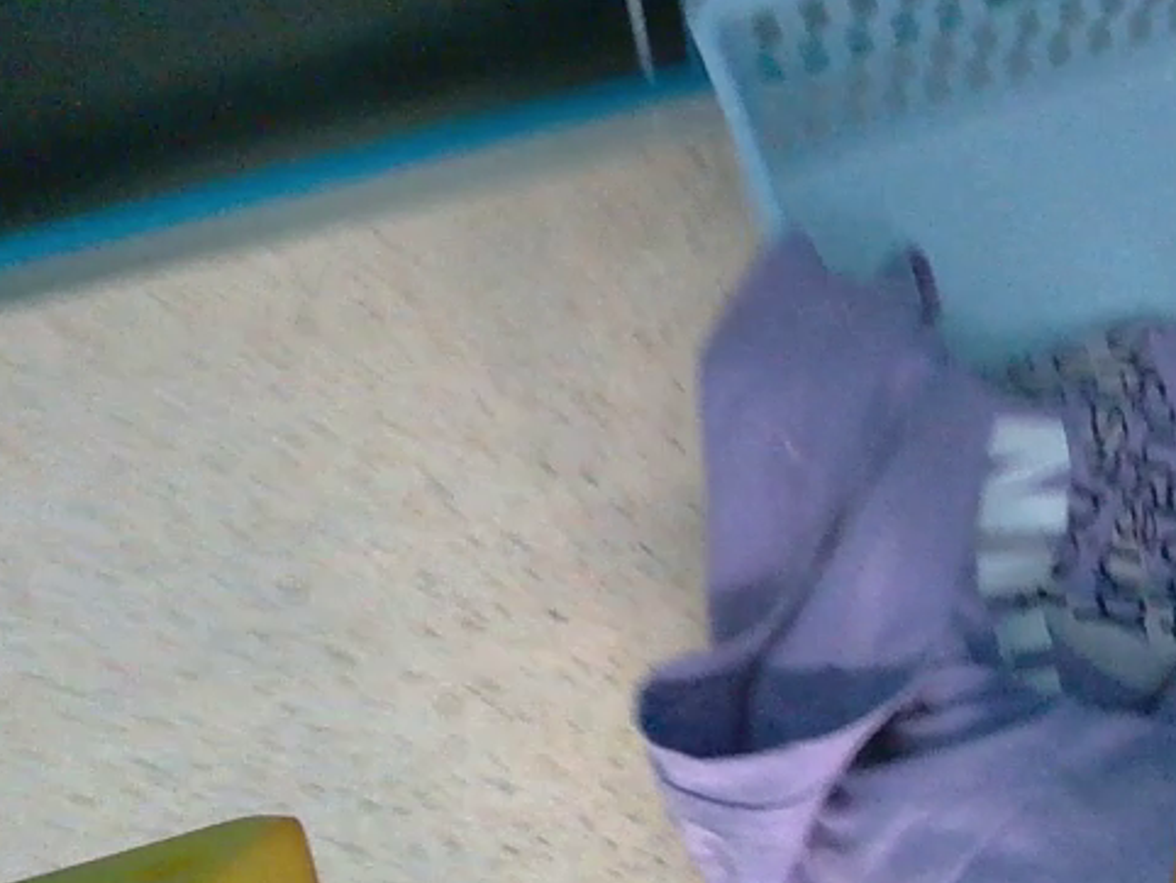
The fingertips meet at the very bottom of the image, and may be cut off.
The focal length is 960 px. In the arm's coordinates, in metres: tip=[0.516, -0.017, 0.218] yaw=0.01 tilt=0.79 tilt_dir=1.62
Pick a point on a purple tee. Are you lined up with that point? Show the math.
Purple tee: at (1043, 723)
Going straight down, the gripper lands at: (766, 846)
Gap right in the image ≈ 0.059 m
Gap up in the image ≈ 0.023 m
Image right, in the arm's axes = (cos(yaw), sin(yaw)) = (cos(0.01), sin(0.01)) = (1.000, 0.010)
Image up, in the arm's axes = (-sin(yaw), cos(yaw)) = (-0.010, 1.000)
Move = gap right × image right + gap up × image up = 0.059 × (1.000, 0.010) + 0.023 × (-0.010, 1.000) = (0.059, 0.024) m
Goal = tip + move = (0.516, -0.017) + (0.059, 0.024) = (0.575, 0.007) m
Length of the move = √(0.059² + 0.024²) = 0.064 m
Lined up (within 0.02 m)? 0.064 ≥ 0.02, so no
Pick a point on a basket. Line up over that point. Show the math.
Basket: at (1043, 135)
Going straight down, the gripper lands at: (766, 846)
Gap right in the image ≈ 0.101 m
Gap up in the image ≈ 0.234 m
Image right, in the arm's axes = (cos(yaw), sin(yaw)) = (cos(0.01), sin(0.01)) = (1.000, 0.010)
Image up, in the arm's axes = (-sin(yaw), cos(yaw)) = (-0.010, 1.000)
Move = gap right × image right + gap up × image up = 0.101 × (1.000, 0.010) + 0.234 × (-0.010, 1.000) = (0.099, 0.235) m
Goal = tip + move = (0.516, -0.017) + (0.099, 0.235) = (0.615, 0.218) m
Length of the move = √(0.099² + 0.235²) = 0.255 m
Lined up already (within 0.02 m)? 0.255 ≥ 0.02, so no
